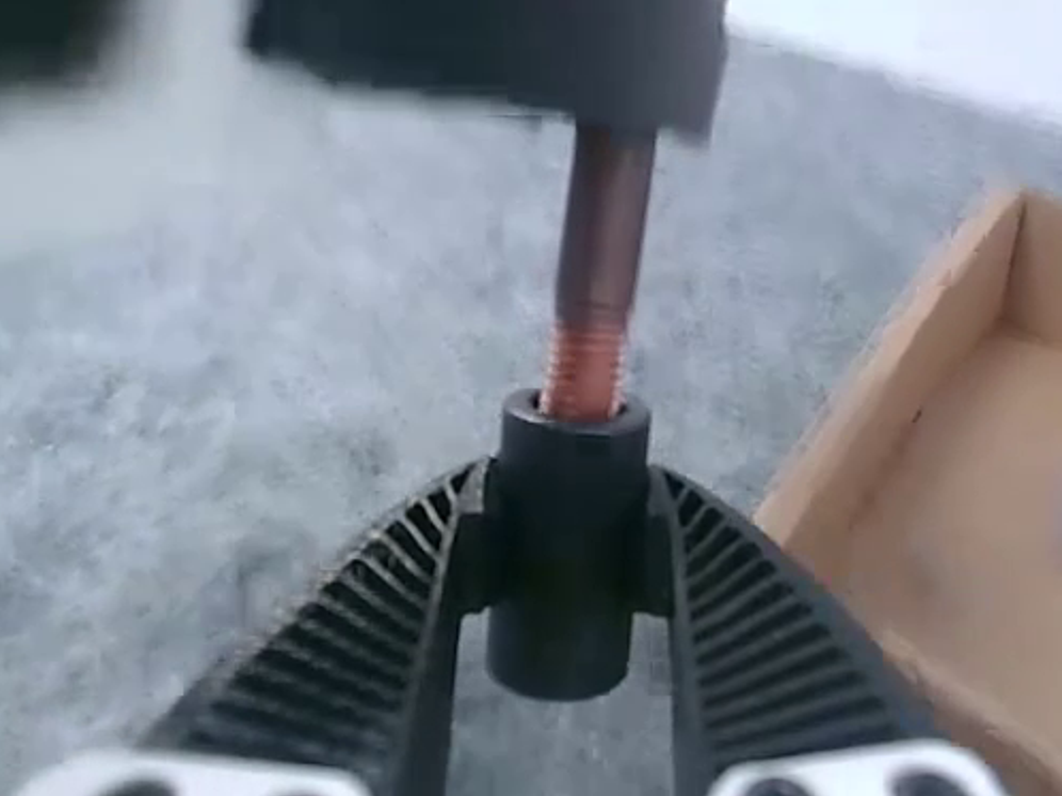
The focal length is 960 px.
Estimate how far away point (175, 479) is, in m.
0.203
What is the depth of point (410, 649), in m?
0.092
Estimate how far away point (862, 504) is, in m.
0.199
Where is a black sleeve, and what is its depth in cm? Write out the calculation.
Pixel: (564, 526)
Edge pixels: (556, 701), (576, 422)
Size in the image = sqrt((576 - 556)^2 + (701 - 422)^2) = 280 px
Real size: about 3.4 cm
Distance = focal length * real size / size in the image = 960 * 3.4 / 280 = 11.7 cm
